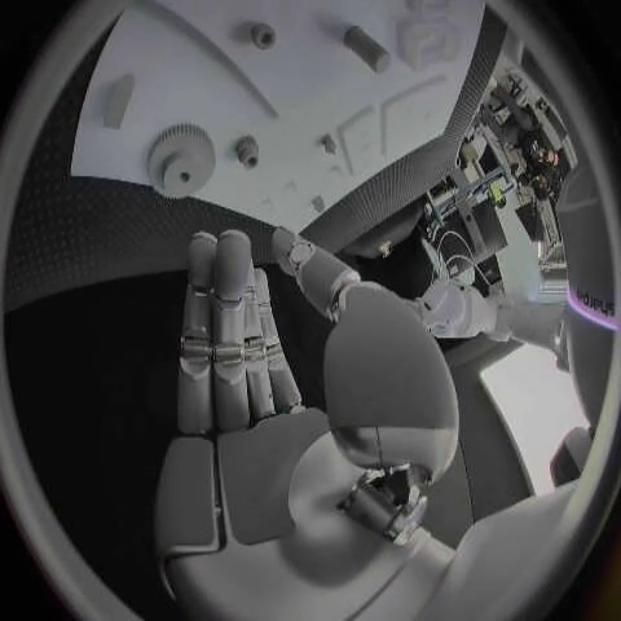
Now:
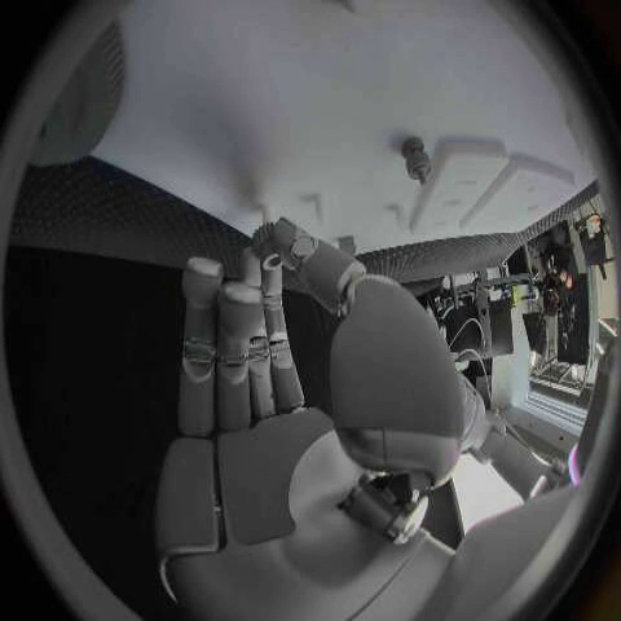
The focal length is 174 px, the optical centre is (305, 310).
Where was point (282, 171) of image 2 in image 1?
[274, 177]
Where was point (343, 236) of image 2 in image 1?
[314, 197]
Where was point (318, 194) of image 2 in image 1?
[293, 180]
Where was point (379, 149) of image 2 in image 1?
[312, 149]
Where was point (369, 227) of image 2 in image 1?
[326, 185]
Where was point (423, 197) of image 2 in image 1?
[345, 155]
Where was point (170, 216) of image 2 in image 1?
[217, 222]
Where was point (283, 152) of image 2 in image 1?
[273, 169]
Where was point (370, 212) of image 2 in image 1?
[322, 177]
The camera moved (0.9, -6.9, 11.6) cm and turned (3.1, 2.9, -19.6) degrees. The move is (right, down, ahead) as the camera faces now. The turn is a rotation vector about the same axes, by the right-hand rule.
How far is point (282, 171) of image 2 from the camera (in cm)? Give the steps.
Match in image 1: (274, 177)
Lens distortion: too large to triangulate
Estimated depth ≈ 9.1 cm
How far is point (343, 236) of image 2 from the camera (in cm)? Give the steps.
Match in image 1: (314, 197)
Lens distortion: too large to triangulate
Estimated depth ≈ 18.4 cm
